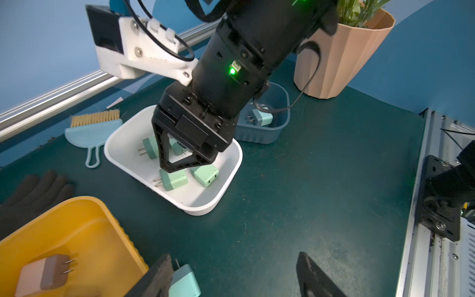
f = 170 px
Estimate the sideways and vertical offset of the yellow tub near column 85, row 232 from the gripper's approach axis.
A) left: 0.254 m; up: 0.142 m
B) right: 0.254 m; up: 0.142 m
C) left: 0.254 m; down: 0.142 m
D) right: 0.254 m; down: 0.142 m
C) left: 0.254 m; down: 0.142 m
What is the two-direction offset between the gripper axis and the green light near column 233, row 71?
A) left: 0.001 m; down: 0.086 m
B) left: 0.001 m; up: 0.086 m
B) left: 0.001 m; up: 0.086 m
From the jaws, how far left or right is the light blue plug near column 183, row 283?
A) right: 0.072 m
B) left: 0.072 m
B) left: 0.072 m
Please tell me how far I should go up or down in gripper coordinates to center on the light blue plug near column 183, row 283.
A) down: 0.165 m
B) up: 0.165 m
A) down: 0.165 m
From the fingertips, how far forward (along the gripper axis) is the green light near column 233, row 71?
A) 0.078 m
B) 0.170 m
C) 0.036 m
A) 0.078 m
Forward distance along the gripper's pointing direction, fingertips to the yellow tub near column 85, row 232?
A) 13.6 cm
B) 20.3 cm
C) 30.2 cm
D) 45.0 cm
A) 13.6 cm
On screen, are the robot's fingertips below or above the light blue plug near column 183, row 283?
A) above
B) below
A) above
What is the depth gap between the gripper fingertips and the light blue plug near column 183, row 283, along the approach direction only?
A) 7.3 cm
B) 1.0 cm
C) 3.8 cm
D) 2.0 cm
A) 7.3 cm
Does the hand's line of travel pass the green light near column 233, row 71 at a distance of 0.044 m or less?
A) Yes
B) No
B) No
